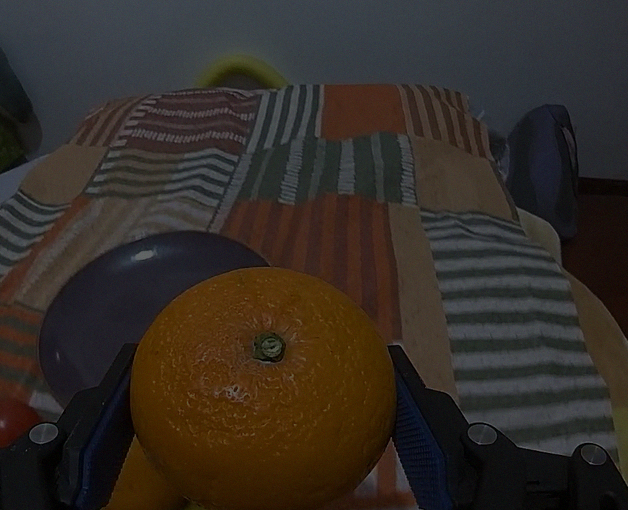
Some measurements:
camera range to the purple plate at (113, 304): 305 mm
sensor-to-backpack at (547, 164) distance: 1155 mm
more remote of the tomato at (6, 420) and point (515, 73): point (515, 73)
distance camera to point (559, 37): 1107 mm
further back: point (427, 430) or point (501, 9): point (501, 9)
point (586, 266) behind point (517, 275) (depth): 846 mm
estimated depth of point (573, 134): 1145 mm
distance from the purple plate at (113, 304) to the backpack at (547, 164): 1300 mm
